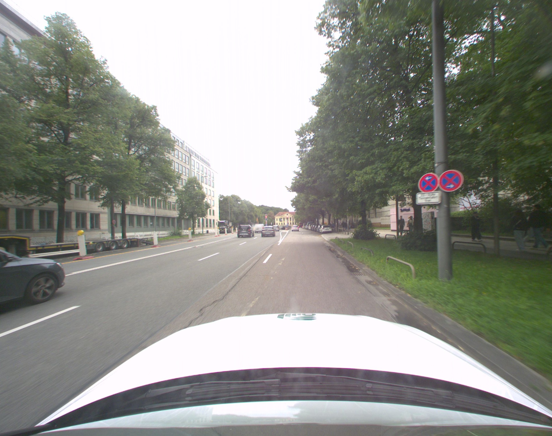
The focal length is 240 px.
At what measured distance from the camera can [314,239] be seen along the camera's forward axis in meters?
24.1

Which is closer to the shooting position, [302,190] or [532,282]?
[532,282]

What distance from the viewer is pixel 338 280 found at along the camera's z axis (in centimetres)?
632

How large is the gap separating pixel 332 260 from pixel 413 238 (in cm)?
363

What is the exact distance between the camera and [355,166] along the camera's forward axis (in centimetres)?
1011

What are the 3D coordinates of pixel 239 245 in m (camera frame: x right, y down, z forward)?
(-2.87, 2.18, 19.26)

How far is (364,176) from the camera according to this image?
8283 mm

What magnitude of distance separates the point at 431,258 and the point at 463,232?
43.2ft

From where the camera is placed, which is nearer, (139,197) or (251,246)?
(251,246)

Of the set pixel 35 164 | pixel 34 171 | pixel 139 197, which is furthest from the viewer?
pixel 139 197

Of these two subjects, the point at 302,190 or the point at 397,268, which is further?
the point at 302,190

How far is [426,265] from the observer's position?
5854 millimetres

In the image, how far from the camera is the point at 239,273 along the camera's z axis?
7507 millimetres

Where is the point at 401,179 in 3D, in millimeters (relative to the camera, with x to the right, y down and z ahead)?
(4427, -1325, 8027)

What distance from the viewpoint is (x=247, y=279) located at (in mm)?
6727

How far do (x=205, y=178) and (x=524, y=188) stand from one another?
69.7 m

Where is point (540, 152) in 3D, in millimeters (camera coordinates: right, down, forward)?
(4240, -1035, 3500)

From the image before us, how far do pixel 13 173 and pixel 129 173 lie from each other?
7.55 m

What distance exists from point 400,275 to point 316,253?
712 cm

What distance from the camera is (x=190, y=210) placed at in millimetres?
46675

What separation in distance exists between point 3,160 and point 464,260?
20.1m

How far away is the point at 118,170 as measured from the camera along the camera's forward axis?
20.4m

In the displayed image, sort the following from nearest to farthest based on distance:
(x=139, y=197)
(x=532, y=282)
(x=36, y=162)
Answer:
(x=532, y=282)
(x=36, y=162)
(x=139, y=197)
